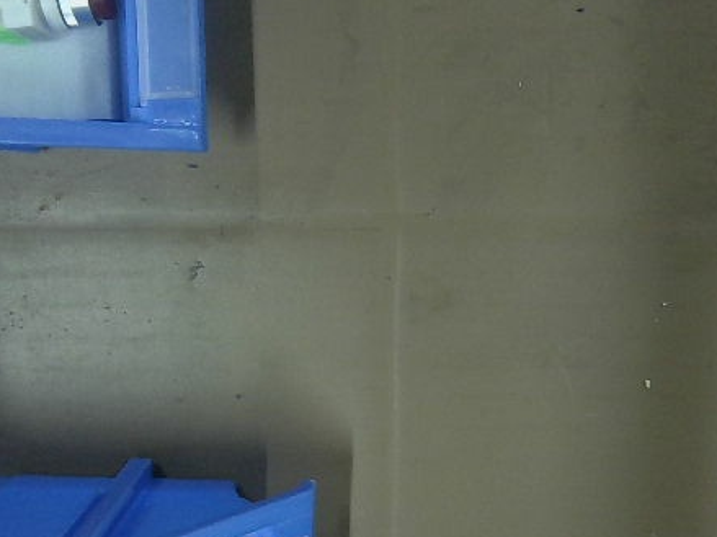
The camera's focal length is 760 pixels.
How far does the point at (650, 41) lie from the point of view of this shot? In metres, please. About 0.445 metres.
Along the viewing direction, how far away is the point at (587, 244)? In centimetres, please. Roughly 45.9 centimetres.
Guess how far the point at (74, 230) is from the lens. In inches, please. It's 17.9 inches away.
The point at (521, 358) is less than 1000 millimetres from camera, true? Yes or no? Yes.
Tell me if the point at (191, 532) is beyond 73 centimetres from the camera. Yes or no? No.
